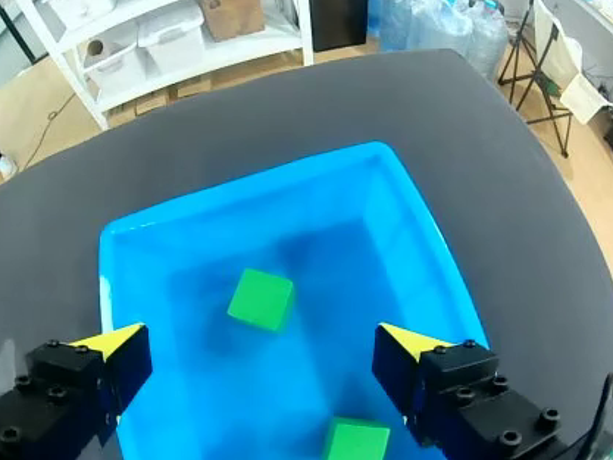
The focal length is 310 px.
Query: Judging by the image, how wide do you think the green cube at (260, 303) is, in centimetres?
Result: Probably around 3 cm.
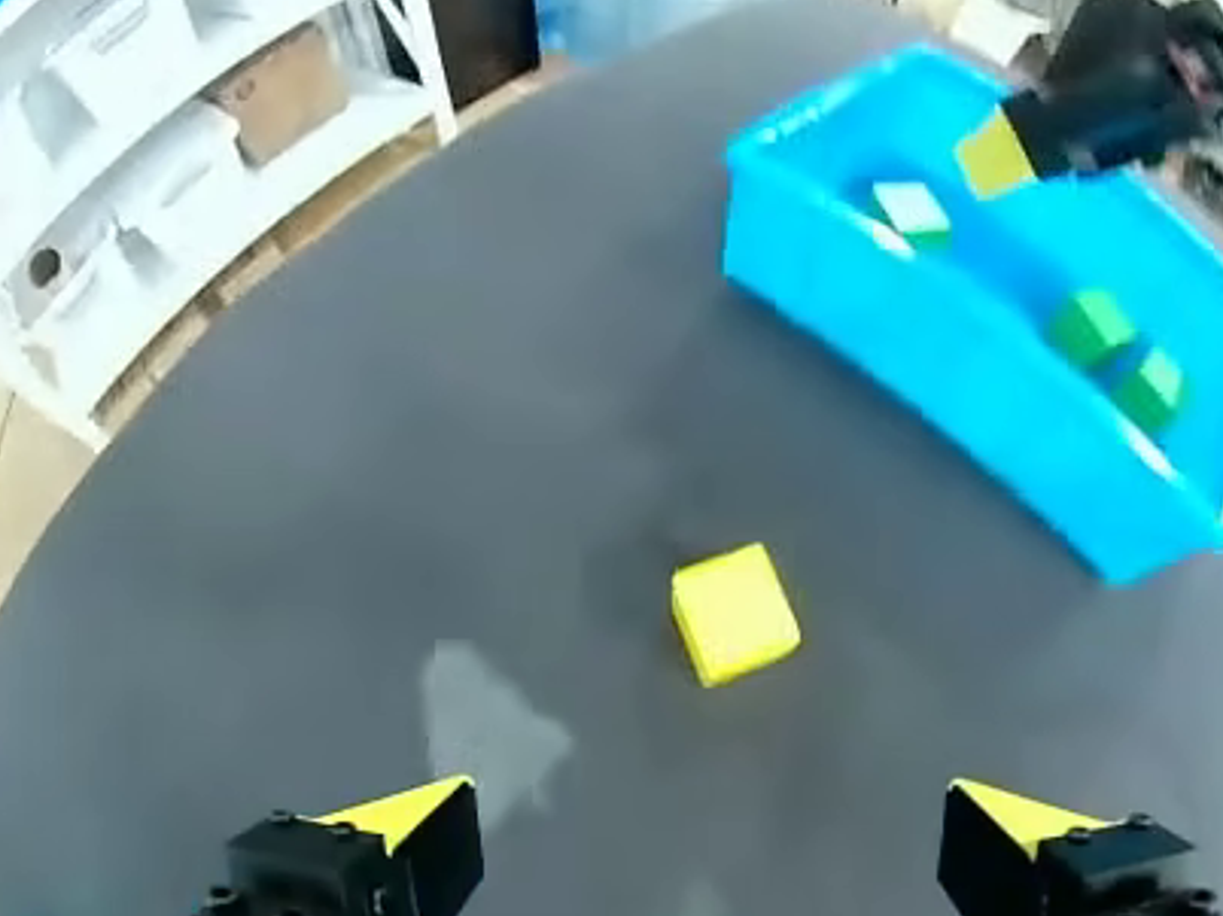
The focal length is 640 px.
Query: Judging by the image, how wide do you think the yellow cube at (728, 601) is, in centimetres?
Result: Probably around 3 cm.
